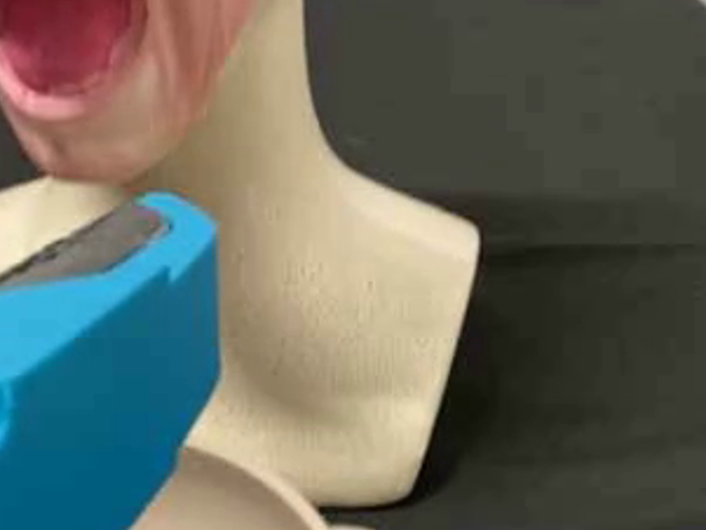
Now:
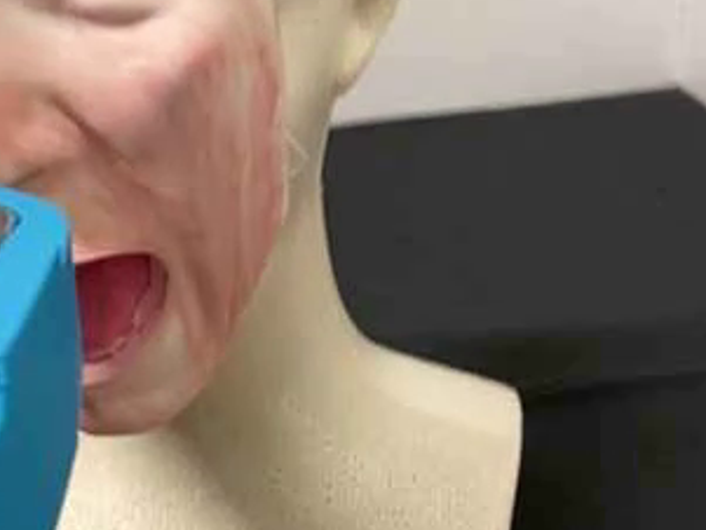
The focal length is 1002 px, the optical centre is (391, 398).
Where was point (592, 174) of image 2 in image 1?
[583, 59]
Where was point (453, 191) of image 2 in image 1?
[444, 60]
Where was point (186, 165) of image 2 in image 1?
out of view
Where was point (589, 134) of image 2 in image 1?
[587, 22]
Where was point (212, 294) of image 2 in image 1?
[189, 42]
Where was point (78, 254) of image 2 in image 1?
out of view
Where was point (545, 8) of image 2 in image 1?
out of view
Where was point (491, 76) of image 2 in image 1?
out of view
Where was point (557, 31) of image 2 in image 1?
out of view
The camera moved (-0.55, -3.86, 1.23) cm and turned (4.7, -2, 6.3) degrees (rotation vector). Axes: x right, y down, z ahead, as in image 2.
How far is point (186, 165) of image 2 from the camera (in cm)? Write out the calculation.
Match in image 1: out of view, so can't triangulate
Depth by eye ≈ 22.9 cm
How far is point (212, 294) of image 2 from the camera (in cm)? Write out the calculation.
Match in image 1: (189, 42)
Lens distortion: small
With the camera's turn undone = (189, 42) rotated by (-4.7, 2, -6.3) degrees = (197, 155)
Shift in y = 155 − 294 = -139 px
Pixels from centre = 155 − 398 = -243 px
Depth = (focal length × move down − pixels from centre × move ahead) / shift = (1002 × (-3.86) − (-243) × 1.23) / (-139) = (-3867.72 − (-298.89)) / (-139) = -3568.83 / (-139) = 25.7 cm
